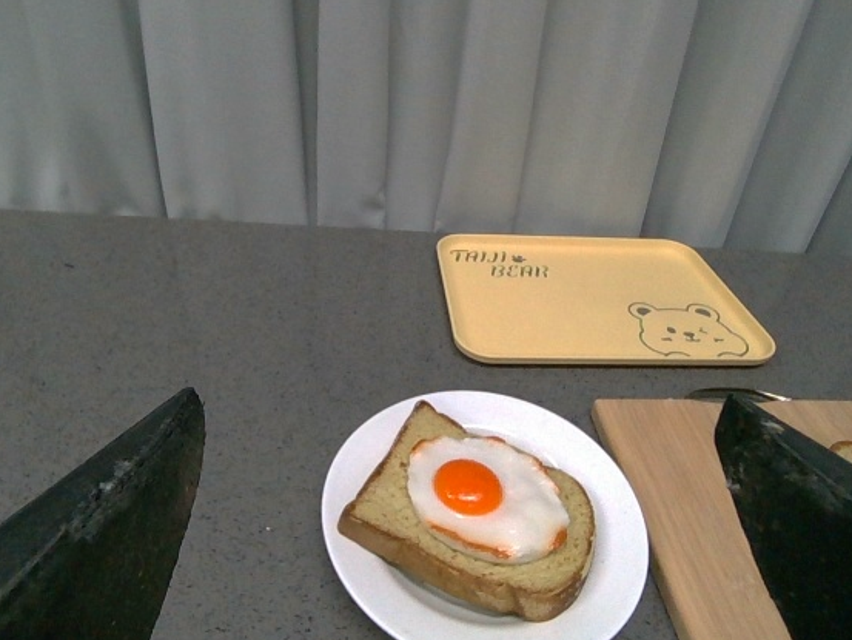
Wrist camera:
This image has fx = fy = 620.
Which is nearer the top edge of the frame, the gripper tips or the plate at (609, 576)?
The gripper tips are nearer the top of the frame than the plate at (609, 576).
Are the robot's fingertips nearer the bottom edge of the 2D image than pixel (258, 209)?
Yes.
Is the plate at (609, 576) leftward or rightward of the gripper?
Right.
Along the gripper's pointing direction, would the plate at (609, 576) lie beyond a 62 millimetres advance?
Yes
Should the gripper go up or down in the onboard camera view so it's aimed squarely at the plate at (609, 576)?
I'd say down.
